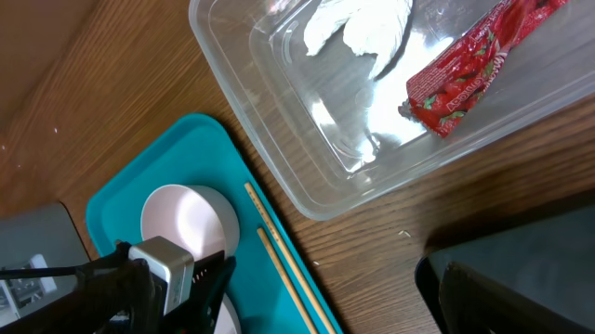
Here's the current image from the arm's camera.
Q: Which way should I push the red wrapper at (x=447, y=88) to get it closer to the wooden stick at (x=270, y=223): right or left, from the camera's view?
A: left
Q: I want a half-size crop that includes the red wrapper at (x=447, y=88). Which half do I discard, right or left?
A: left
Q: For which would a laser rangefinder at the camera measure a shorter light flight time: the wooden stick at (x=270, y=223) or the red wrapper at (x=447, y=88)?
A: the red wrapper
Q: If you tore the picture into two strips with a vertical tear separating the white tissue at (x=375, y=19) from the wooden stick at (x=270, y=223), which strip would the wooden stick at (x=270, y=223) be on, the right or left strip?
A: left
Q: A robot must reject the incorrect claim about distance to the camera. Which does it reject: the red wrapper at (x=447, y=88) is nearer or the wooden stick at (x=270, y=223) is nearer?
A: the wooden stick is nearer
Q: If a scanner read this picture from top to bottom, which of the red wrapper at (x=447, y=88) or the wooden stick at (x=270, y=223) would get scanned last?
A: the wooden stick
